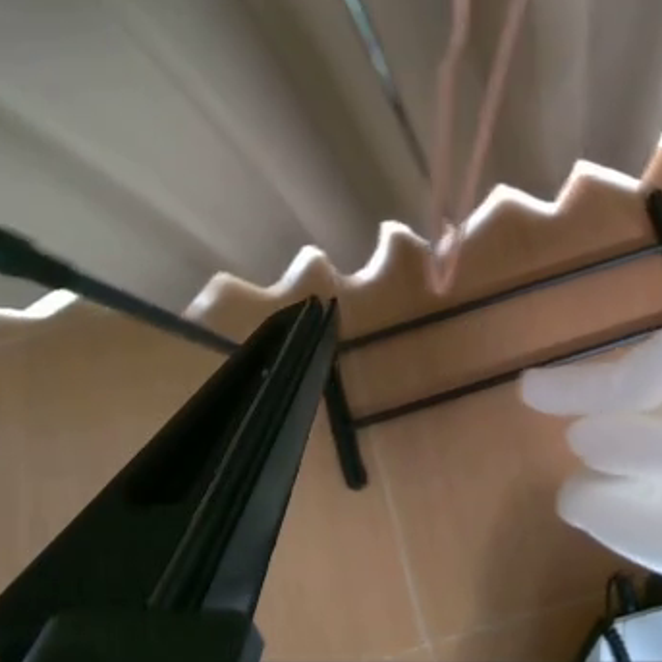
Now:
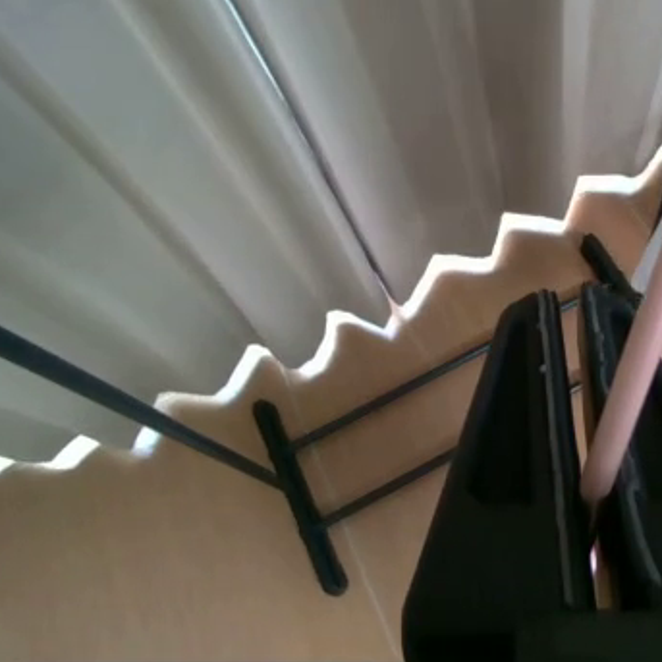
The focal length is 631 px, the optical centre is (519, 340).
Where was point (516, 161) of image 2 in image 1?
[601, 111]
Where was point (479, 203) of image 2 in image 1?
[553, 147]
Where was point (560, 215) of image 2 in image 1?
[637, 171]
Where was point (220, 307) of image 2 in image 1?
[285, 212]
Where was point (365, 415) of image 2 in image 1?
[407, 332]
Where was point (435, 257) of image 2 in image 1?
[498, 188]
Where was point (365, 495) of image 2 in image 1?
[395, 407]
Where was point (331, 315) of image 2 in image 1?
[386, 225]
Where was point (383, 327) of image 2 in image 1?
[435, 247]
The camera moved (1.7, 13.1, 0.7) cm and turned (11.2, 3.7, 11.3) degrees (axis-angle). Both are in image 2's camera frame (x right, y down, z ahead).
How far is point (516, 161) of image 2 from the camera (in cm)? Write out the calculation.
Match in image 1: (601, 111)
Lens distortion: small
Without the rotation = (601, 111) rotated by (-11.2, -3.7, -11.3) degrees = (525, 236)
Shift in y = 236 - 161 = 75 px
Pixels from centre = 236 - 340 = -104 px
Depth = (focal length * move down - pixels from centre * move ahead) / shift = (631 * 13.1 - (-104) * 0.7) / 75 = (8266.1 - (-72.8)) / 75 = 8338.9 / 75 = 111.2 cm
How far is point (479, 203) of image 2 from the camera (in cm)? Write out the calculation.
Match in image 1: (553, 147)
Lens distortion: small
Without the rotation = (553, 147) rotated by (-11.2, -3.7, -11.3) degrees = (487, 276)
Shift in y = 276 - 203 = 73 px
Pixels from centre = 276 - 340 = -64 px
Depth = (focal length * move down - pixels from centre * move ahead) / shift = (631 * 13.1 - (-64) * 0.7) / 73 = (8266.1 - (-44.8)) / 73 = 8310.9 / 73 = 113.8 cm
